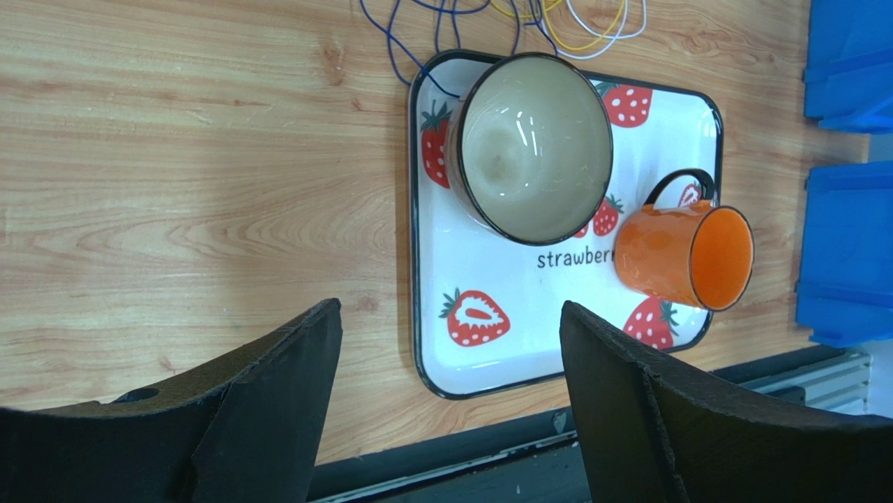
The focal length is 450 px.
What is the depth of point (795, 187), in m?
0.581
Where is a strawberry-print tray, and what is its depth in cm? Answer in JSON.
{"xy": [491, 285], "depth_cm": 37.7}
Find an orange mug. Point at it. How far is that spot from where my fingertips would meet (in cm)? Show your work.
Where the fingertips would meet: pixel (450, 313), depth ≈ 14.9 cm
Orange mug: pixel (684, 260), depth ≈ 36.7 cm
Ahead = object depth − fingertip depth = 36.7 − 14.9 = 21.8 cm
Right of the fingertips ≈ 18.9 cm
Down from the fingertips ≈ -1.5 cm
Total distance = √(ahead² + right² + down²) = √(21.8² + 18.9² + (-1.5)²) = 28.9 cm
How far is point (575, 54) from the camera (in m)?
0.400
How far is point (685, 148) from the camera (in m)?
0.470
